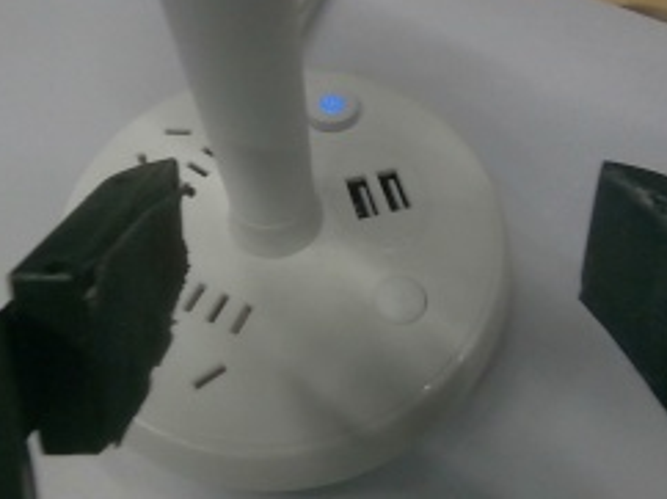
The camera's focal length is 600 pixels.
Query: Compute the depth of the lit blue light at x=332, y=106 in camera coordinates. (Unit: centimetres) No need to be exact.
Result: 18 centimetres, roughly.
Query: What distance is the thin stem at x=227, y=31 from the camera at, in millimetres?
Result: It's about 97 millimetres away.
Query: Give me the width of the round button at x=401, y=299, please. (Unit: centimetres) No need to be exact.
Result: It measures about 1 centimetre.
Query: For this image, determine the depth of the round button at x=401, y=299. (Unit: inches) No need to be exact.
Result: Its depth is about 5 inches.
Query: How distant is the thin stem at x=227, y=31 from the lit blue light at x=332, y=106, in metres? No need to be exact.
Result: approx 0.08 metres
